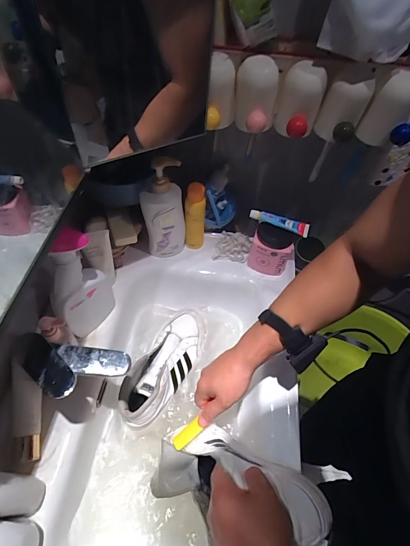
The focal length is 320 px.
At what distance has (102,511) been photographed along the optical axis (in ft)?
1.805

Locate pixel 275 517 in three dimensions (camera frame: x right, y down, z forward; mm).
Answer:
(79, 273, 358)

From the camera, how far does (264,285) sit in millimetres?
758

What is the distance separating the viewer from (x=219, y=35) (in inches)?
21.61

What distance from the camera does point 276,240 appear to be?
2.249 ft

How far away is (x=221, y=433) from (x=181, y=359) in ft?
0.630

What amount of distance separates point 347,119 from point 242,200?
33.2cm

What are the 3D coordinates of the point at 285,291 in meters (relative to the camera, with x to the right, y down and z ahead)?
(0.127, 0.029, 0.501)

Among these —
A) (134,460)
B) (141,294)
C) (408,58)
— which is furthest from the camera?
(141,294)

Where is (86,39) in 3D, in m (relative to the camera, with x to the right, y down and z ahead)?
(-0.274, -0.542, 0.739)

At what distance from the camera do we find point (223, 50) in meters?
0.518

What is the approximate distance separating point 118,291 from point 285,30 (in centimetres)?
58.9

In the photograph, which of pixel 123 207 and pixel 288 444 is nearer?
pixel 288 444

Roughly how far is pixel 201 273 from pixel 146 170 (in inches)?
10.50

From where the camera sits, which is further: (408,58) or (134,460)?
(134,460)

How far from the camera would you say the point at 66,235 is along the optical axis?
45.5cm

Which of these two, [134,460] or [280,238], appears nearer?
[134,460]

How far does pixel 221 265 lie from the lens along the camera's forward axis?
0.764 m

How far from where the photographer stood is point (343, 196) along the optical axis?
0.851 meters

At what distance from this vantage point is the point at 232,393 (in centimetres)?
49.9

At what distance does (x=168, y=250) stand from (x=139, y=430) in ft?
1.252

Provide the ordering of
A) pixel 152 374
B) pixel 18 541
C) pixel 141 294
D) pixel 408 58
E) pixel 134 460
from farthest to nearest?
pixel 141 294
pixel 152 374
pixel 134 460
pixel 408 58
pixel 18 541

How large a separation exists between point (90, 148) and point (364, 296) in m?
0.844
